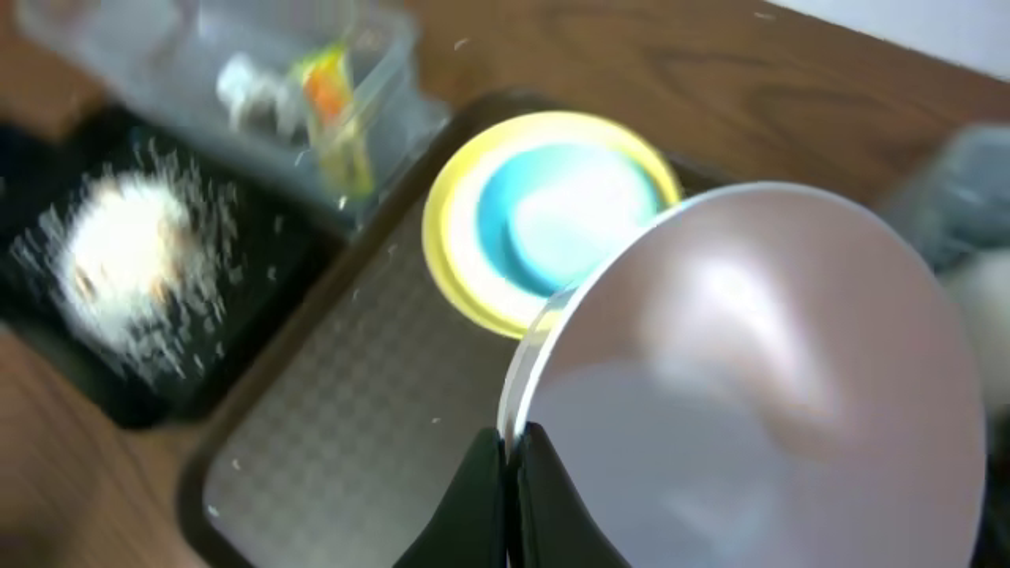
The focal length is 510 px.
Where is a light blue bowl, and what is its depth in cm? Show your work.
Position in the image: (570, 199)
Edge pixels: (490, 262), (625, 157)
Size in the image = √((625 - 490)² + (262 - 157)²) = 171 px
True size ≈ 12.6 cm
Distance = focal length · true size / size in the image = 510 · 12.6 / 171 = 37.6 cm
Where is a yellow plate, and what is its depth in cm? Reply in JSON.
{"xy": [502, 313], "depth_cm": 36.3}
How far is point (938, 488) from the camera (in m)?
0.123
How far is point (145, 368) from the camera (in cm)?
38.3
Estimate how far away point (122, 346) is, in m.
0.391
